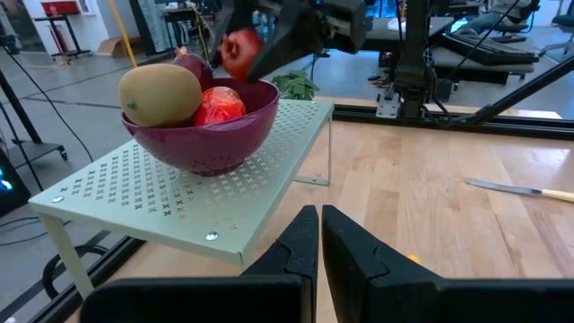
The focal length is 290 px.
Prompt: What's the z-distance of the dark red round fruit at <239, 52> from the camera? Measure in centimetres.
Response: 24.6

Prompt: From the camera's point of view, how much farther is the spot at <65, 65> than the spot at <363, 299>? Measure in centimetres.
Response: 515.3

Prompt: What's the camera's distance to the spot at <323, 114>? Measure in centimetres.
Response: 42.2

